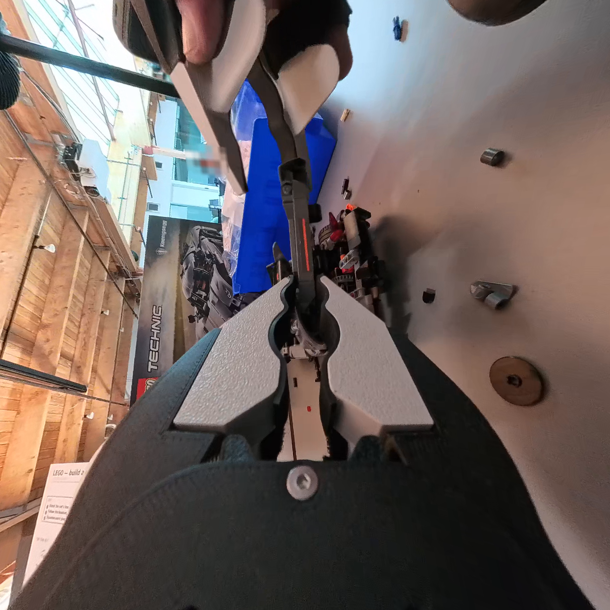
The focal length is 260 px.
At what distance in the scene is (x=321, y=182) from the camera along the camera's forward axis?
35.1 centimetres

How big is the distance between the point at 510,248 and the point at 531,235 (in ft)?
0.033

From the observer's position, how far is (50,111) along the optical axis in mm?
3309

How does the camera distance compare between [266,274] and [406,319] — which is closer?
[406,319]

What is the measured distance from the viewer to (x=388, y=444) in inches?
2.38

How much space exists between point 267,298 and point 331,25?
160 millimetres

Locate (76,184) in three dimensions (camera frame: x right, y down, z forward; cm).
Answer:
(-383.4, -202.5, 428.7)

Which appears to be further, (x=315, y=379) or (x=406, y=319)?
(x=315, y=379)

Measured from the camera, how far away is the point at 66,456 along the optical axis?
4.102m

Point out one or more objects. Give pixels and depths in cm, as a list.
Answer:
- tabletop [495,231]: 14.2 cm

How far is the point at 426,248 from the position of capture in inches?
7.33

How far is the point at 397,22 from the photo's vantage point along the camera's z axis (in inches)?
8.23

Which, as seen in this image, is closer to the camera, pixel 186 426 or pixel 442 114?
pixel 186 426

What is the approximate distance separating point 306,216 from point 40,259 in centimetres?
539.8

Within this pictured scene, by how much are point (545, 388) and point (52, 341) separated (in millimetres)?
5314

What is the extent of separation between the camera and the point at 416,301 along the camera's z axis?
19.5cm

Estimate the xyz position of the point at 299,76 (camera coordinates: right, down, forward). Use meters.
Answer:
(-0.004, -0.144, 0.162)

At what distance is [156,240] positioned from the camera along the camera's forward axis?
0.518 meters
